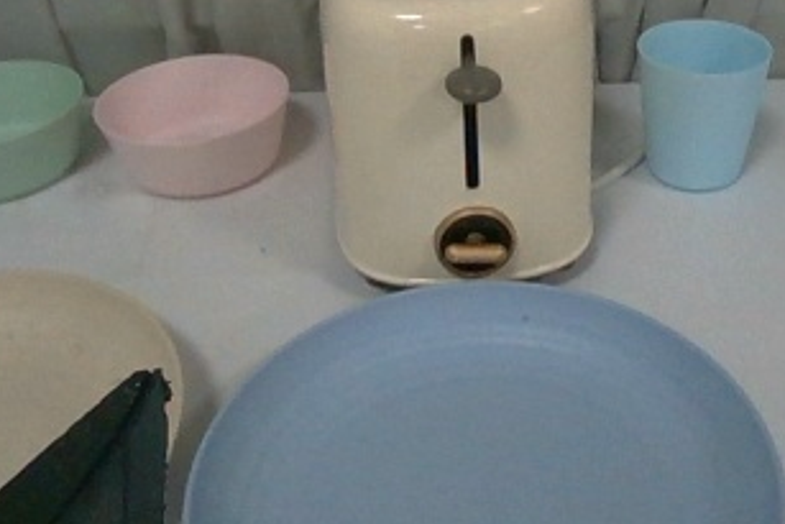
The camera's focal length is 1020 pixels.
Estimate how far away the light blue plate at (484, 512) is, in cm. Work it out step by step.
True span ≈ 22.2 cm
Opposite edges: (187, 516), (783, 516)
Apparent span = 783 − 187 = 596 px
Depth = focal length × true span ÷ apparent span = 1020 × 22.2 ÷ 596 = 38.0 cm
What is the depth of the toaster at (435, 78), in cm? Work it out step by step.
True span ≈ 12.9 cm
Opposite edges: (324, 86), (595, 69)
Apparent span = √((595 − 324)² + (86 − 69)²) = 272 px
Depth = focal length × true span ÷ apparent span = 1020 × 12.9 ÷ 272 = 48.4 cm
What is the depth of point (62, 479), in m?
0.085
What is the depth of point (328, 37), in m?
0.481
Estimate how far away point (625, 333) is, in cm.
46.5
